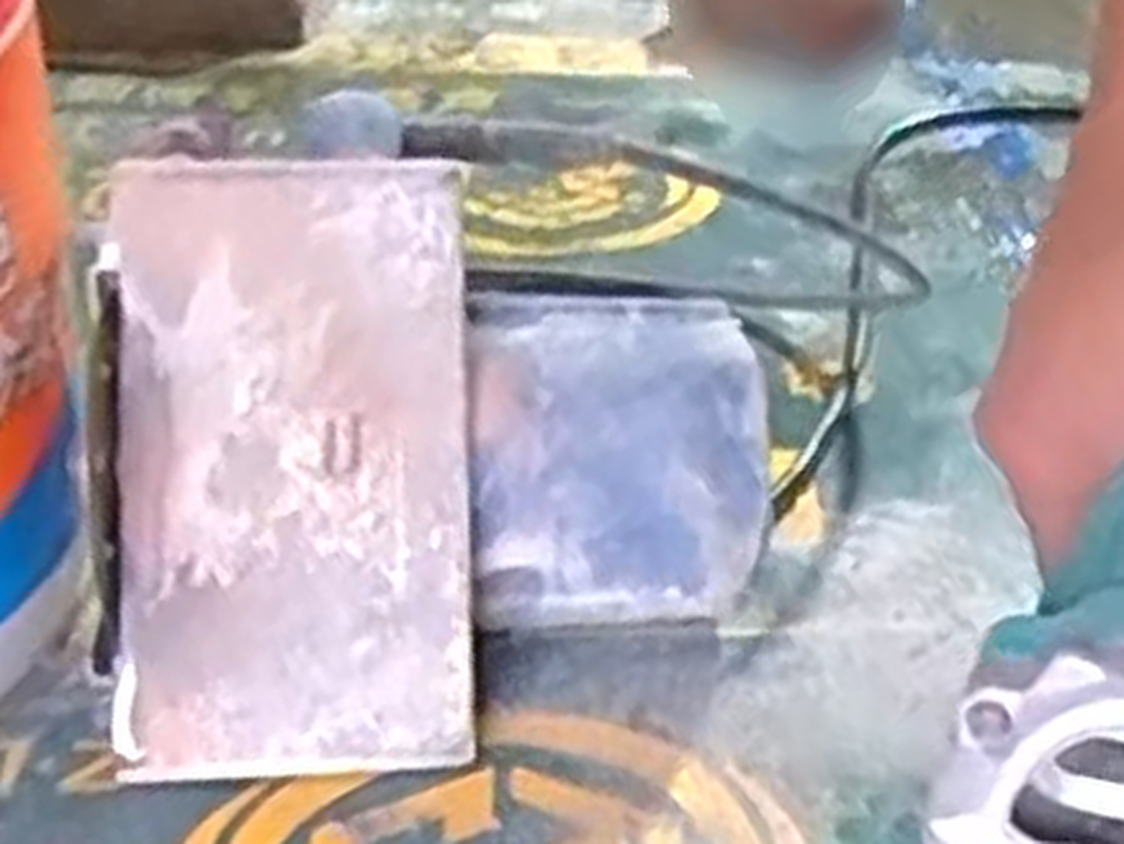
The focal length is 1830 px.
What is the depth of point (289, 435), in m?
0.51
